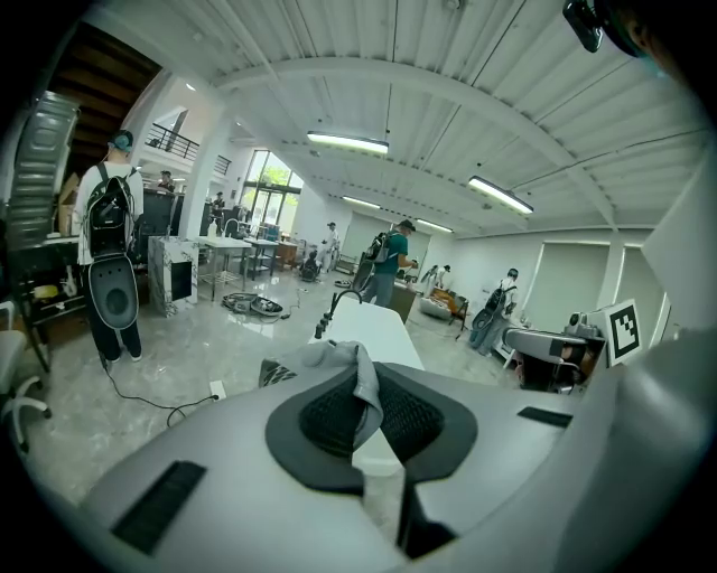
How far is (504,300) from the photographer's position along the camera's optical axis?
2554 mm

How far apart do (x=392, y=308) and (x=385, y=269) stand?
76.5 cm

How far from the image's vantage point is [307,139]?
2565 mm

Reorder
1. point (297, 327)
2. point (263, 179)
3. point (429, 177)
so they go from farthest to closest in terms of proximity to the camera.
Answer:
point (263, 179)
point (429, 177)
point (297, 327)

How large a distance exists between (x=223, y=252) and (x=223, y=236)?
15.59 inches

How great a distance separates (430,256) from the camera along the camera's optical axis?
5.17 m

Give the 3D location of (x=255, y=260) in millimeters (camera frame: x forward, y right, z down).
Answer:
(3055, -2112, -471)

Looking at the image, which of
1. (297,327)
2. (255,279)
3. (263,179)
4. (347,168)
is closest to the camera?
(297,327)

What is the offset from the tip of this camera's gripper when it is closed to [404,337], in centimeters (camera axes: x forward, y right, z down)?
(129.7, 36.7, 41.4)

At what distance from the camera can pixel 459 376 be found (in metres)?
1.98

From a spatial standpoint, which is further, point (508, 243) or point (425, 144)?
point (508, 243)

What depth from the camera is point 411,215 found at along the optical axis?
482.1 cm

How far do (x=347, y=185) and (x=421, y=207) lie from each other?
2.33 metres

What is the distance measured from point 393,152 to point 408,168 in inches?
17.81

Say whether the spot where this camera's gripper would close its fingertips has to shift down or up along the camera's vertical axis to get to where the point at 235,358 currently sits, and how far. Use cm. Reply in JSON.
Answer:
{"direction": "down", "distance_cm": 61.3}

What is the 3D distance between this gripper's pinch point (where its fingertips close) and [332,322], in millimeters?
1251

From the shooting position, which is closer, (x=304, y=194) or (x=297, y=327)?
(x=297, y=327)

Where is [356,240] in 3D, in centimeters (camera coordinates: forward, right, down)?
(523.3, -15.3, -138.0)

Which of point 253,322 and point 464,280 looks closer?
point 253,322

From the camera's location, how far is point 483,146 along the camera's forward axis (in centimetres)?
154.8

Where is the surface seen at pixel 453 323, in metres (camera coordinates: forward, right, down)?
(4.276, 2.516, 1.113)

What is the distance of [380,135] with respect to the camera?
6.850ft

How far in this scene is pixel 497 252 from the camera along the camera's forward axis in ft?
13.08

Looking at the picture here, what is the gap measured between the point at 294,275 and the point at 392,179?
3441 millimetres

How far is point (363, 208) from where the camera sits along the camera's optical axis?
5017 mm

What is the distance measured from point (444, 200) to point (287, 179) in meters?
4.71

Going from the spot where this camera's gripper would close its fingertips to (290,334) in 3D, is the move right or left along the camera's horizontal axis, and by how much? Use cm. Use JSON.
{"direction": "left", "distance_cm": 85.5}
